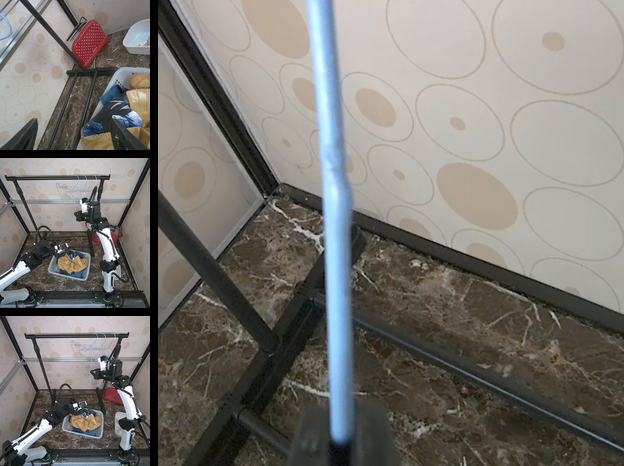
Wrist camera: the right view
How far would I have to move to get from the spot at column 551, row 115 to the spot at column 457, row 351 in a straight line? Report lengths in mm. Just the number.
286
How far does the spot at column 539, row 413 lie from the point of view of this shot? Report lengths in mm. Just the number.
541
Please identify which of the spot at column 613, row 10 and the spot at column 491, row 389 is nearest the camera.
spot at column 613, row 10
Is the spot at column 457, row 351 or the spot at column 614, row 207 the nearer one?
spot at column 614, row 207
please estimate depth for the spot at column 551, row 115
Report lengths in mm. Just the number.
466
distance from camera to the spot at column 423, row 352? Report lengths in mm. Just the number.
605
How much is the distance from the spot at column 539, row 413 to the spot at column 423, row 352? Report lengths in mm. Just the number.
129
